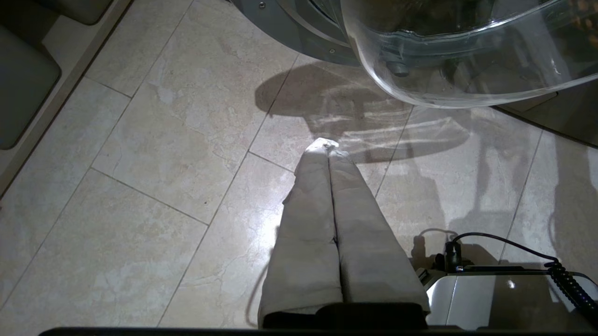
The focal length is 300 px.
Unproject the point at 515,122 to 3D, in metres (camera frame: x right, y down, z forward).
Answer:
(0.560, -0.133, 0.780)

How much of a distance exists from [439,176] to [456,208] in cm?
8.8

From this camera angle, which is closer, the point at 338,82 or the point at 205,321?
the point at 205,321

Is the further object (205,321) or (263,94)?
(263,94)

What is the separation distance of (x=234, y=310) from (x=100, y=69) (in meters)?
0.692

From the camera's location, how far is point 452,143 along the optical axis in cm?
76.6

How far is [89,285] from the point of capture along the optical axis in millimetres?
683

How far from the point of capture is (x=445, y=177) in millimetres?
749

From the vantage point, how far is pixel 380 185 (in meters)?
0.741

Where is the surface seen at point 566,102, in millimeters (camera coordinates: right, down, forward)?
(589, -157, 662)

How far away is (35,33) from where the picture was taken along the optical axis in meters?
0.748

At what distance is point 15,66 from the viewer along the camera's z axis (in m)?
0.618

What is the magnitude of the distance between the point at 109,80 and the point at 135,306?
0.559 metres

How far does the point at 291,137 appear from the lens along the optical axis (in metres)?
0.757

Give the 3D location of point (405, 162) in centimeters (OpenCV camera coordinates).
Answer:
(26.3, -2.8, 75.3)

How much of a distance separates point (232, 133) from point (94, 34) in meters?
0.427

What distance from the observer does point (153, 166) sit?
0.735 metres

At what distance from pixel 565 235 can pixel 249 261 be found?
0.765 metres

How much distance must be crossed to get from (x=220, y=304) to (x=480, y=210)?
65.6 cm

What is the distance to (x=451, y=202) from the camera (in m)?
0.738
